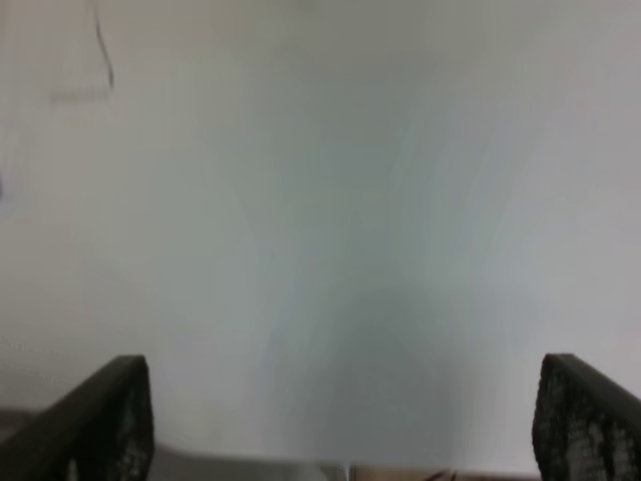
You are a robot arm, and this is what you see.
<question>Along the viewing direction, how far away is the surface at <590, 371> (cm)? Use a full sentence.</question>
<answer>The surface at <590, 371> has a depth from the camera of 10.7 cm.</answer>
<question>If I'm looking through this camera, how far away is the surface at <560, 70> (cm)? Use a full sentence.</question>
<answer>The surface at <560, 70> sits 28.0 cm from the camera.</answer>
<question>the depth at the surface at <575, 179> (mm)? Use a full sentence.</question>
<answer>The surface at <575, 179> lies at roughly 293 mm from the camera.</answer>
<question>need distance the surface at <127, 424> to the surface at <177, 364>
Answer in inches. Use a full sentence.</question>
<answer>A string stretched from the surface at <127, 424> to the surface at <177, 364> would measure 9.4 in.</answer>
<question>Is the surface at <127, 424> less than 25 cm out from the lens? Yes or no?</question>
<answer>yes</answer>
